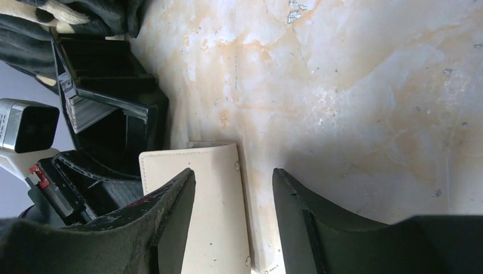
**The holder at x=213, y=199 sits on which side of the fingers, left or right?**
left

